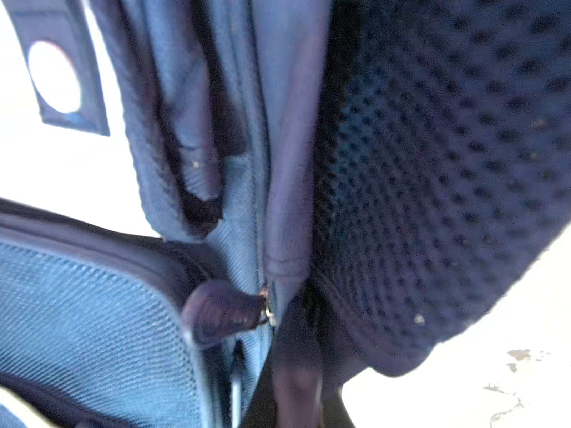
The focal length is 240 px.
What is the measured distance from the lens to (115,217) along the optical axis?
0.094 meters

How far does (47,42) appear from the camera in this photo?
0.232ft

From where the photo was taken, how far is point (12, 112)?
83 millimetres

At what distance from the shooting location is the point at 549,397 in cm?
12.6

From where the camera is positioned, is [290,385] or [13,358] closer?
[290,385]

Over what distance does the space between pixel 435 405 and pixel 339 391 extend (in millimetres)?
123

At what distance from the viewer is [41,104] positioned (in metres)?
0.080

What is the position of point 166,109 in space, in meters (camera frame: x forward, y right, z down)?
(0.061, -0.030, -0.025)

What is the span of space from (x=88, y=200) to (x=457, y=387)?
205 mm

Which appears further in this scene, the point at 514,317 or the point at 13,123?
the point at 514,317

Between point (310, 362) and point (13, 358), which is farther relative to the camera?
point (13, 358)

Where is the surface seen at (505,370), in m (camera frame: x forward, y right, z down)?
(0.126, 0.118, 0.078)

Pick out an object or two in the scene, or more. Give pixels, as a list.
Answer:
- mesh pocket (458, 167)

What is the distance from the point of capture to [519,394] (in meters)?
0.130

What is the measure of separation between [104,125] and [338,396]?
0.101m

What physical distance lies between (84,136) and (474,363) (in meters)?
0.202

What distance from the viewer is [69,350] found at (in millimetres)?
107

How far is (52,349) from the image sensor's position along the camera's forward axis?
0.349 feet
